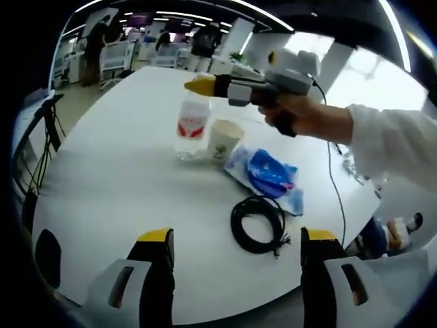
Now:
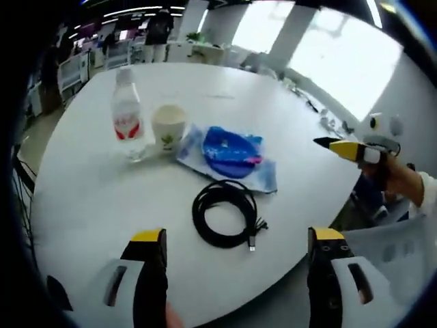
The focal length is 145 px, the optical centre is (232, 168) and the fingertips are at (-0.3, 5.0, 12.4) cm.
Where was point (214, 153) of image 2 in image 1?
[256, 172]
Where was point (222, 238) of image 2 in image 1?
[253, 243]
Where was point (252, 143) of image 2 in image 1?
[287, 171]
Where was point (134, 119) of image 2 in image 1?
[201, 122]
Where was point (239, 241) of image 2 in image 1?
[266, 249]
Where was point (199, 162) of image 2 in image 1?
[242, 176]
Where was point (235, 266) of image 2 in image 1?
[259, 271]
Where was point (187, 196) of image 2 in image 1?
[228, 202]
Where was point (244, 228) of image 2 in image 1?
[272, 240]
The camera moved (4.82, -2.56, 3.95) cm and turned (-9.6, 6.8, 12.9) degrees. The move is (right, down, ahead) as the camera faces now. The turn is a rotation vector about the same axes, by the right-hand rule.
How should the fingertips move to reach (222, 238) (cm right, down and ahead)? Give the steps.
Match in image 1: (253, 243)
Lens distortion: too large to triangulate
Depth by eye ≈ 20.2 cm
Right of the camera ≈ -1.5 cm
Down from the camera ≈ 10.5 cm
Offset = (right, down, depth) − fingertips = (-1.5, 10.5, 20.2) − (-0.3, 5.0, 12.4) = (-1.2, 5.5, 7.8) cm
Between the fingers? no
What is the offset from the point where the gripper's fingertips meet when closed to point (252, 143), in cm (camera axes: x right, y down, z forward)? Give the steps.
Match in image 1: (287, 171)
Lens distortion: too large to triangulate
Depth by eye ≈ 33.1 cm
Right of the camera = (x − centre x) × depth / focal length = (252 − 232) × 33.1 / 145 = 4.6 cm
Down from the camera = (y − centre y) × depth / focal length = (143 − 168) × 33.1 / 145 = -5.7 cm
Offset = (right, down, depth) − fingertips = (4.6, -5.7, 33.1) − (-0.3, 5.0, 12.4) = (4.9, -10.7, 20.7) cm
Between the fingers? no
